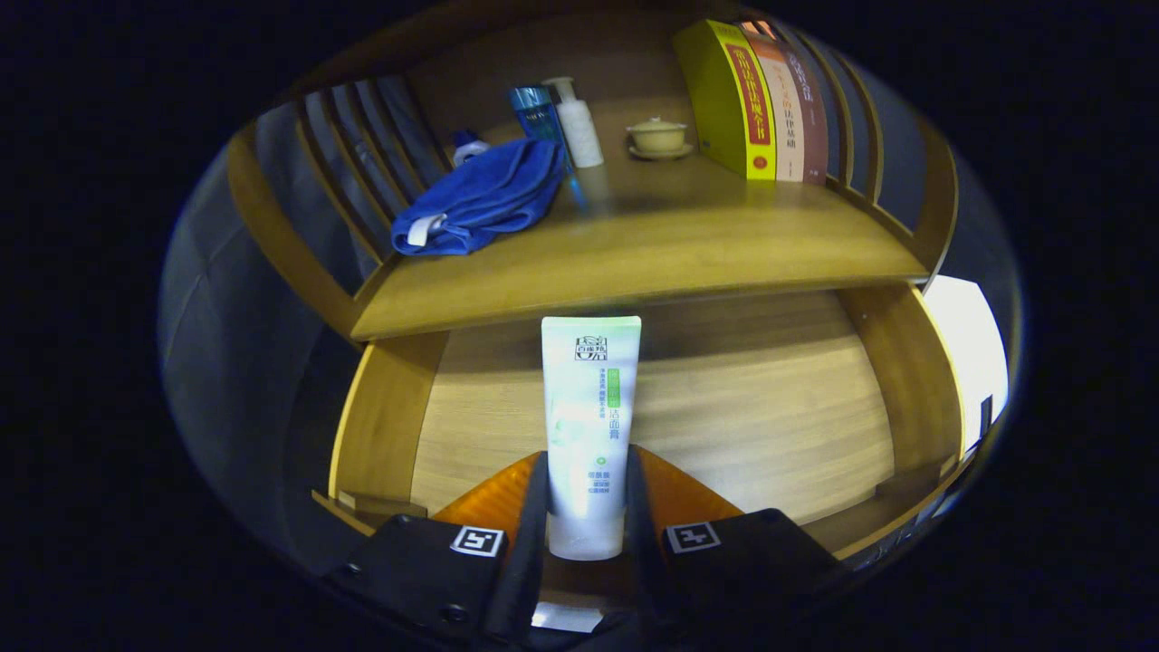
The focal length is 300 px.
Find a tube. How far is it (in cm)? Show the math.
Location: (589, 342)
Endpoints: (548, 439), (629, 438)
Span in the image = √((629 − 548)² + (439 − 438)²) = 81 px
Physical span ≈ 3.3 cm
Depth = focal length × physical span / span in the image = 300 × 3.3 / 81 = 12.2 cm
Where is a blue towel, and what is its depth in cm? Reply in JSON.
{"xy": [493, 196], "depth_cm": 22.5}
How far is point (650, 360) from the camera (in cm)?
24.7
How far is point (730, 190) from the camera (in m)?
0.24
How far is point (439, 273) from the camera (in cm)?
25.0
